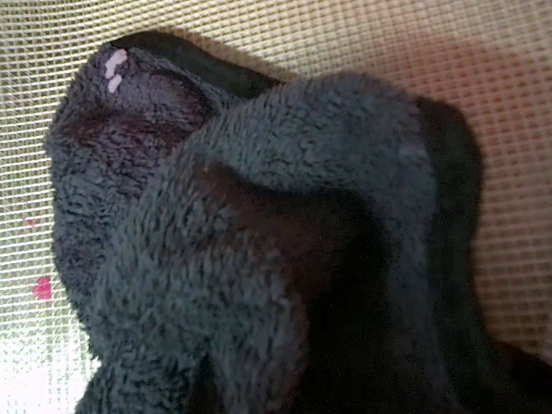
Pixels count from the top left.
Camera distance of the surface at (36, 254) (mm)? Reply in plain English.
The surface at (36, 254) appears at a camera distance of 146 mm.

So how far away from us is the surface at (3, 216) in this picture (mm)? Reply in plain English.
The range from the camera to the surface at (3, 216) is 150 mm.

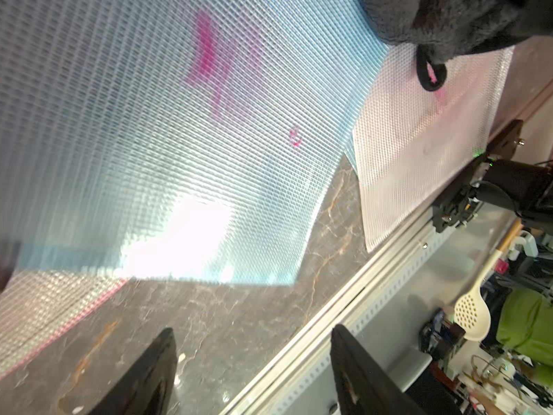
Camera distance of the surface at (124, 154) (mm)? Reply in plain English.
The surface at (124, 154) appears at a camera distance of 121 mm.

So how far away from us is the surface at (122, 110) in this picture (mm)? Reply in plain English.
The range from the camera to the surface at (122, 110) is 113 mm.

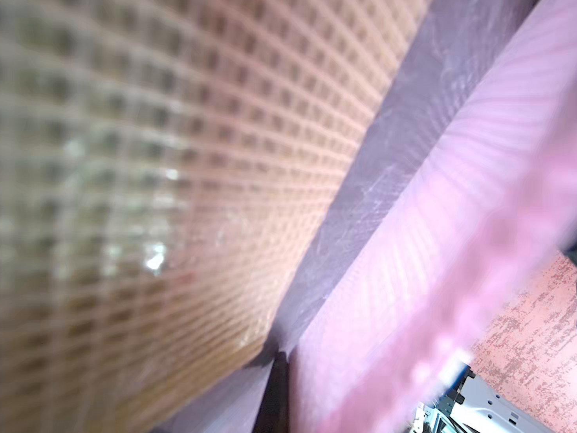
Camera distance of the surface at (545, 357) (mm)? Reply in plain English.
The surface at (545, 357) appears at a camera distance of 620 mm.

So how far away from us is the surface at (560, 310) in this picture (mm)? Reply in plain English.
The range from the camera to the surface at (560, 310) is 594 mm.

